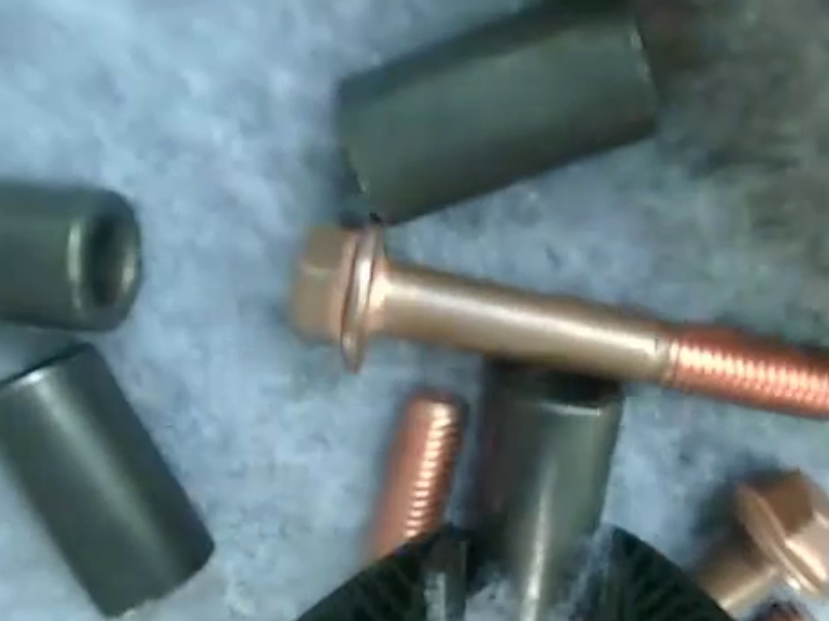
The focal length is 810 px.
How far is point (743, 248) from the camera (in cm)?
11.1
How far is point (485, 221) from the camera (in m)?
0.110
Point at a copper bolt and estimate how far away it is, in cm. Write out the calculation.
Location: (355, 296)
Edges: (295, 280), (787, 412)
Apparent span = √((787 - 295)² + (412 - 280)²) = 509 px
True span ≈ 6.7 cm
Distance = focal length × true span / apparent span = 810 × 6.7 / 509 = 10.7 cm
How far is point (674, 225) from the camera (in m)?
0.110
